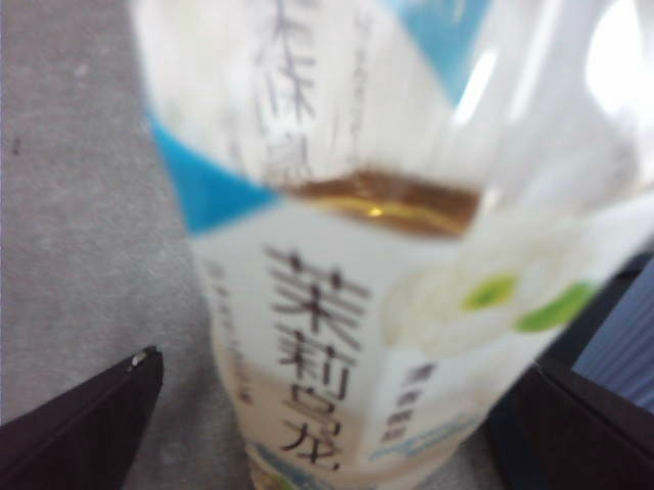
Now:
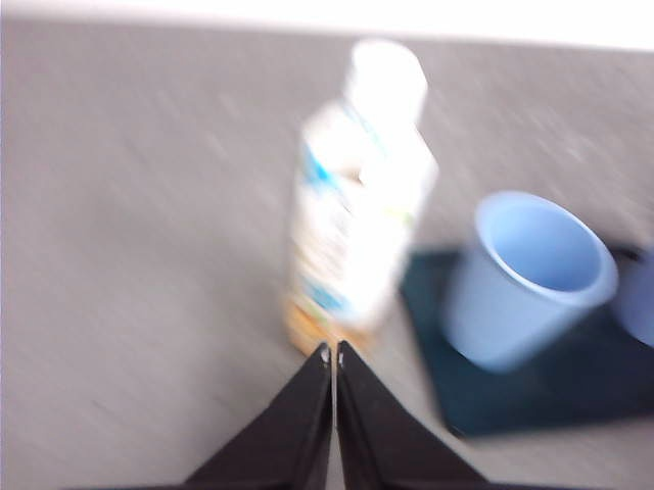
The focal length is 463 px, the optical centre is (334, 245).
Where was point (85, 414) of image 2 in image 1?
out of view
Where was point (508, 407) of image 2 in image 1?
out of view
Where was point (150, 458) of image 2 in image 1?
out of view
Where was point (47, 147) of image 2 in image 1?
out of view
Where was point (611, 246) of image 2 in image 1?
out of view
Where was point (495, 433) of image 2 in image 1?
out of view
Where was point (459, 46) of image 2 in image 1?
out of view
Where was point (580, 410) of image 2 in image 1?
out of view
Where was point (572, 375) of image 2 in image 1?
out of view
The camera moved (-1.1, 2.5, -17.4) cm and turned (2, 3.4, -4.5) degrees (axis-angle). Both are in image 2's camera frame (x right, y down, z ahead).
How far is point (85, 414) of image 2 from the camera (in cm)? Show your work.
In image 1: out of view, so can't triangulate
Depth by eye ~ 28.6 cm
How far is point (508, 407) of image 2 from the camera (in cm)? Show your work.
In image 1: out of view, so can't triangulate
Depth by eye ~ 32.8 cm
